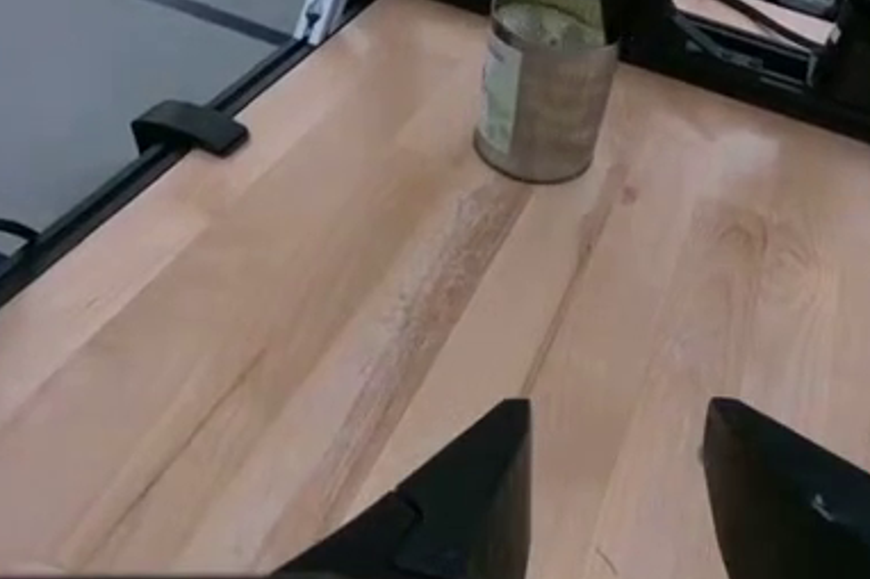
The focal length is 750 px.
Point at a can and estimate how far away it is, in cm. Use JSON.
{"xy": [552, 55], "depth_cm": 39.3}
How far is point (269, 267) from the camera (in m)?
0.372
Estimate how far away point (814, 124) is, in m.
0.555
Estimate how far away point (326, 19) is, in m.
0.518
